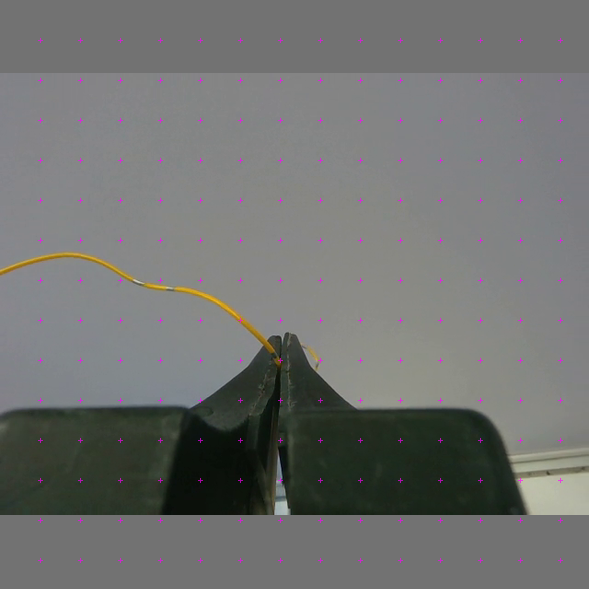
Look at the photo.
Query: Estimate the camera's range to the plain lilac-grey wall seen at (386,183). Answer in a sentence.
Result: I'd estimate 38.3 centimetres.
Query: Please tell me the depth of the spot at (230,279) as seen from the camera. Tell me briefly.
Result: Estimated at 48.0 centimetres.
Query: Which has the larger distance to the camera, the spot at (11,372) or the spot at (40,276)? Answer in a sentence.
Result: The spot at (11,372) is the farther one.
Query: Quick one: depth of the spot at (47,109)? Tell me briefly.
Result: Roughly 39.0 centimetres.
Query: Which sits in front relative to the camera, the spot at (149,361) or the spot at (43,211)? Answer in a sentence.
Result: The spot at (43,211) sits closer.
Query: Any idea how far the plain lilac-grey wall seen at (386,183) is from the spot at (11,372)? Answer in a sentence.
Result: My estimate is 74.1 centimetres.
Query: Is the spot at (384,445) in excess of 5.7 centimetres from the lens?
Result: No.
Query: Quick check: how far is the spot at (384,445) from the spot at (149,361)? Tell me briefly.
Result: Approximately 62.4 centimetres.
